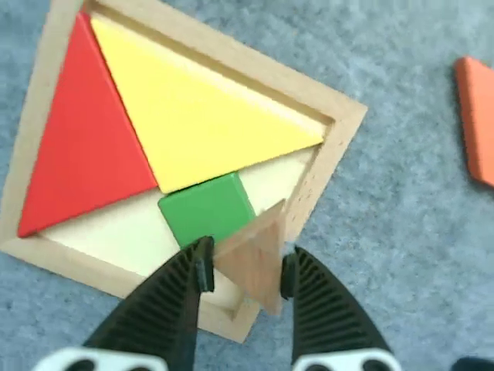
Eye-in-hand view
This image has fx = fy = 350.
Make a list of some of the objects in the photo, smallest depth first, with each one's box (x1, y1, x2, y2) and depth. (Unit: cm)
orange block: [455, 56, 494, 186], 12.8 cm
yellow triangle block: [92, 16, 323, 193], 13.5 cm
wooden puzzle tray: [0, 0, 367, 342], 13.6 cm
red triangle block: [18, 12, 157, 237], 14.0 cm
green square block: [158, 172, 255, 248], 14.4 cm

